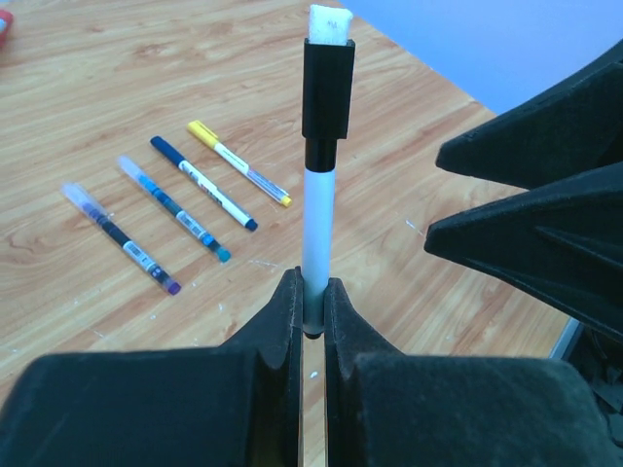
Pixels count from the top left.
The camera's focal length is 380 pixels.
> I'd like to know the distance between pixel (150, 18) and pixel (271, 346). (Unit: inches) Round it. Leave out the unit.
22
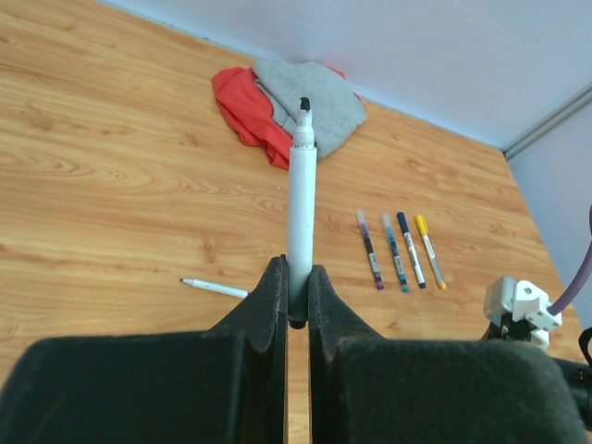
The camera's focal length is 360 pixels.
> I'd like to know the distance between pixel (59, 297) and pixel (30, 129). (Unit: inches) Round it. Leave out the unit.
9
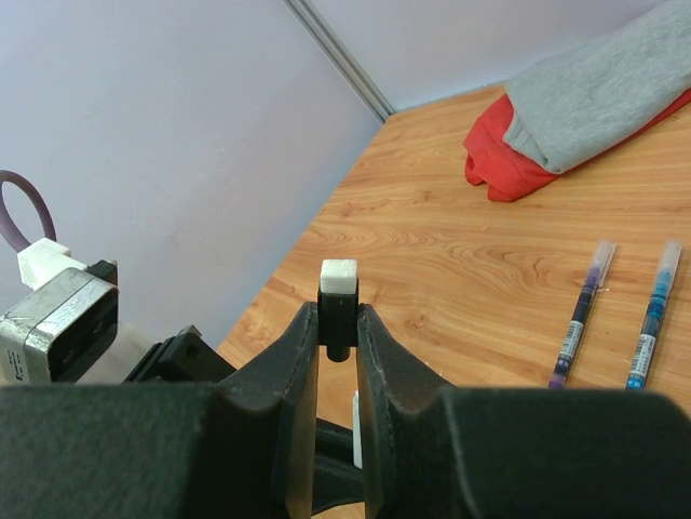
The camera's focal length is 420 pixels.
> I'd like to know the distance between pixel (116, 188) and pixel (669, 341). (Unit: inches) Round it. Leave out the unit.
30
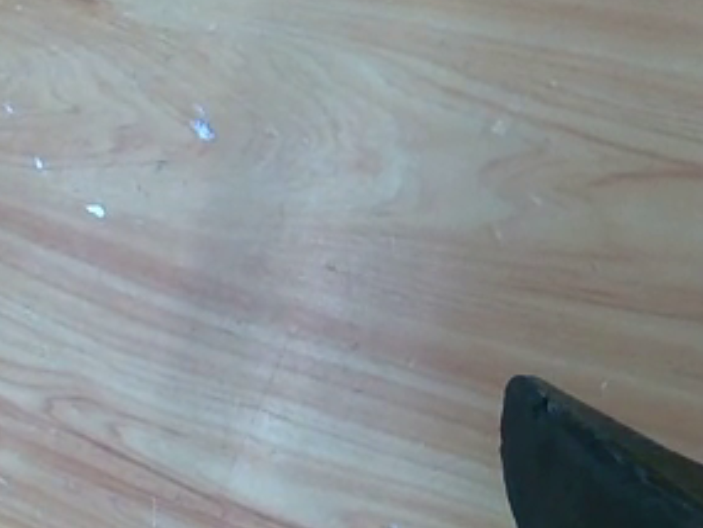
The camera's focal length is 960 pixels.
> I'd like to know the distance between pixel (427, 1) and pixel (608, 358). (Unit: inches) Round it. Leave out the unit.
4
